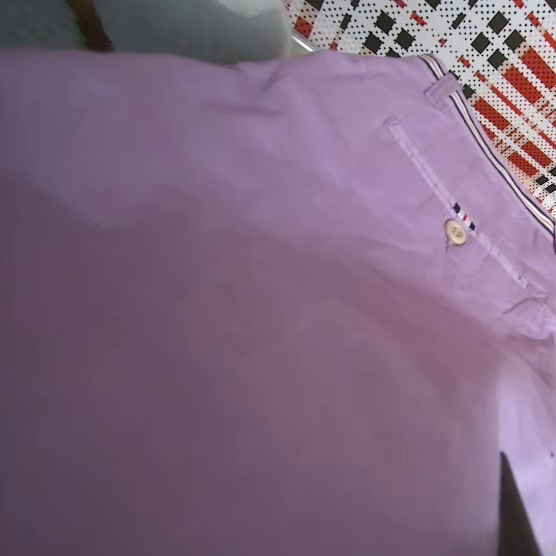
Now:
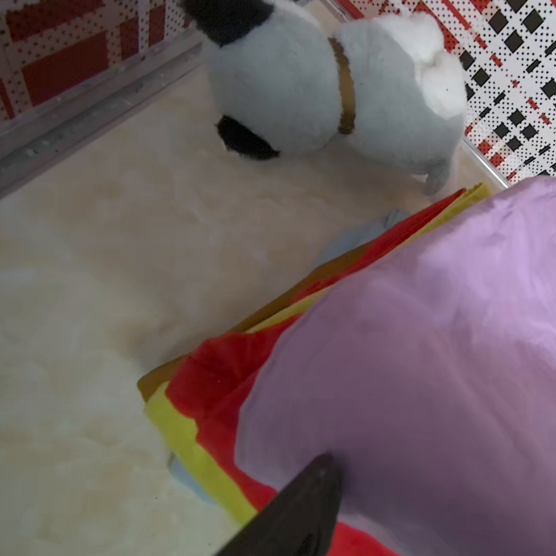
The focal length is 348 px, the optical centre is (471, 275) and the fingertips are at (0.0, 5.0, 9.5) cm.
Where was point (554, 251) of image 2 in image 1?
[383, 149]
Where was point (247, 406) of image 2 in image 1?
out of view
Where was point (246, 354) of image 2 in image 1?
out of view
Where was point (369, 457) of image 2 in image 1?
out of view
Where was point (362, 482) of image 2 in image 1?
out of view
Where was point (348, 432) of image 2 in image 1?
out of view
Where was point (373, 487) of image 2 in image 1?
out of view
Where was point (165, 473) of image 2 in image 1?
out of view
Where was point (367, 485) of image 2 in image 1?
out of view
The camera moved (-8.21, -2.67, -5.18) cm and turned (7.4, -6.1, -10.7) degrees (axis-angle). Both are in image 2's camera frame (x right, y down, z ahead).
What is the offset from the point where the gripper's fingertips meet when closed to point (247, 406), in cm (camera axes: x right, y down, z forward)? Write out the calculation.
In image 1: out of view, so can't triangulate
Estimated depth ~ 10.0 cm
Right of the camera ~ -6.4 cm
Down from the camera ~ 3.5 cm
From the fingertips = (right, down, depth) - fingertips = (-6.4, 3.5, 10.0) - (0.0, 5.0, 9.5) = (-6.4, -1.5, 0.5) cm
Between the fingers? no
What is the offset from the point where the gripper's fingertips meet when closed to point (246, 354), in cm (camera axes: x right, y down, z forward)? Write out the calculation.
In image 1: out of view, so can't triangulate
Estimated depth ~ 13.0 cm
Right of the camera ~ -8.4 cm
Down from the camera ~ 2.8 cm
From the fingertips = (right, down, depth) - fingertips = (-8.4, 2.8, 13.0) - (0.0, 5.0, 9.5) = (-8.4, -2.2, 3.5) cm
Between the fingers? no
